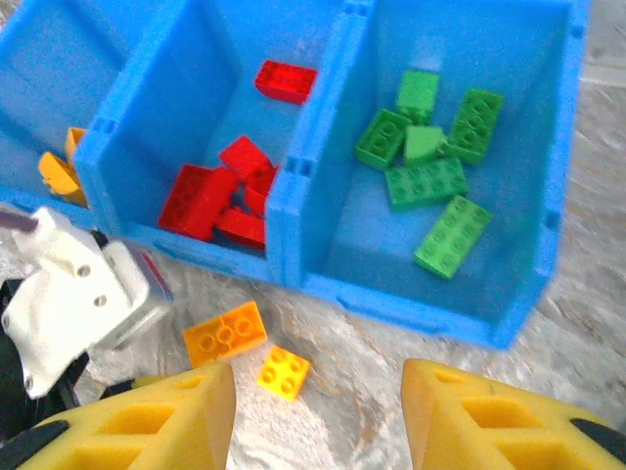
At what distance from the camera does the legos at (426,182) appear, in mm?
319 millimeters
Say which is more distant from the camera: the spot at (527,373) or the containers at (293,186).
The spot at (527,373)
How far off is the spot at (526,149) from whoever took this picture, in mm?
271 millimeters
